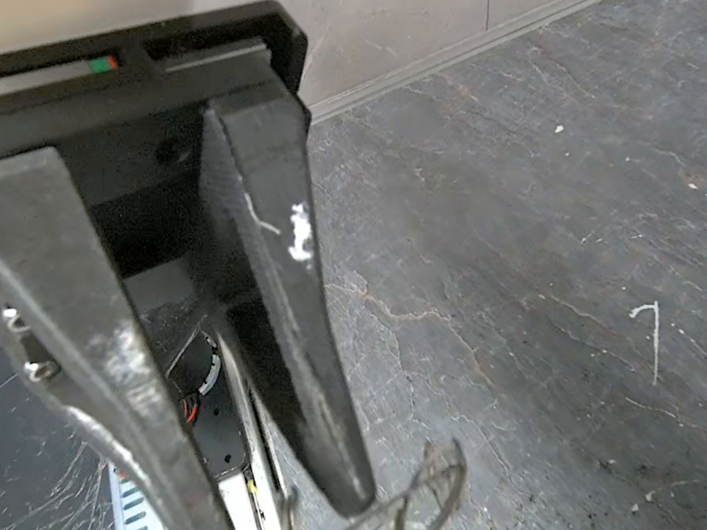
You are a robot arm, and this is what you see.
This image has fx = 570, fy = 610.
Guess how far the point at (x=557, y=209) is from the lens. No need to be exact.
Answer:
0.56 metres
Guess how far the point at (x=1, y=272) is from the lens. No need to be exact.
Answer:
0.09 metres
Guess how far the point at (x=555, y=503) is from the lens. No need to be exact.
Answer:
0.43 metres
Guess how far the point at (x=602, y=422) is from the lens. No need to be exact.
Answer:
0.45 metres
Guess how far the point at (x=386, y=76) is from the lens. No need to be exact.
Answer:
0.78 metres
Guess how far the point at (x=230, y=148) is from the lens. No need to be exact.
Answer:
0.12 metres
